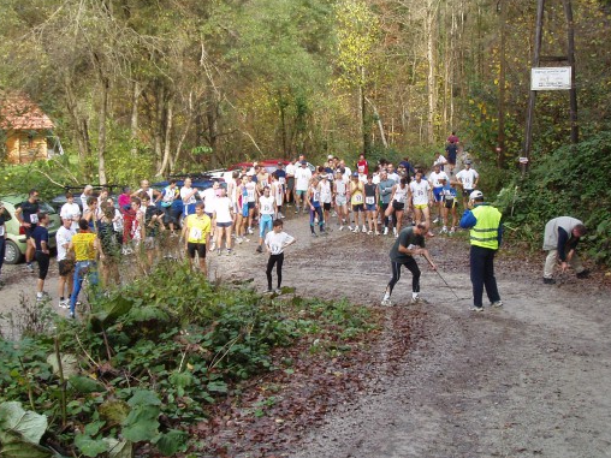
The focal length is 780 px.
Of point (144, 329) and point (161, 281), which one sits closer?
point (144, 329)

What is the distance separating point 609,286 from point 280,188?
13.8m

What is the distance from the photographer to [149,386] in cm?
870

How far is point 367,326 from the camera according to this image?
12458 millimetres

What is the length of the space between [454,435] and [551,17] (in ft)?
66.3

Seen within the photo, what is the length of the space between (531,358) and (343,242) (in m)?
11.9

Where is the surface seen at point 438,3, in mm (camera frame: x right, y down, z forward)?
(6871, -11688, 40206)

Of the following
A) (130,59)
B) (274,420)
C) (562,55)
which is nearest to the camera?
(274,420)

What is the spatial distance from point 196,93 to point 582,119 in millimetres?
16437

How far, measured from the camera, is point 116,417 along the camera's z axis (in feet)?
25.5

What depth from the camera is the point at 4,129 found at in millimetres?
9679

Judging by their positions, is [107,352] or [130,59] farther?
[130,59]

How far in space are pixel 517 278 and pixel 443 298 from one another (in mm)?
2668

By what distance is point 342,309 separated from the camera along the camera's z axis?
521 inches

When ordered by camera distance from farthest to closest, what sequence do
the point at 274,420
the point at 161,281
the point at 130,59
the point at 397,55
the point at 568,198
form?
the point at 397,55
the point at 130,59
the point at 568,198
the point at 161,281
the point at 274,420

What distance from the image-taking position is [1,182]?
33.3ft

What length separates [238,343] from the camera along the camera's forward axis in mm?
10304

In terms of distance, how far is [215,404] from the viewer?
351 inches

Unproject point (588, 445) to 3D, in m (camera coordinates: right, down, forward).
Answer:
(2.77, 2.11, 7.60)

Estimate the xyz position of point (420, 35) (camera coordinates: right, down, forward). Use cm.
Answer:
(626, -1054, 4237)

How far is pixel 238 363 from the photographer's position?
9.96 m

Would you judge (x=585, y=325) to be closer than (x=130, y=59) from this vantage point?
Yes

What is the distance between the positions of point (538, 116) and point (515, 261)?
22.3 ft
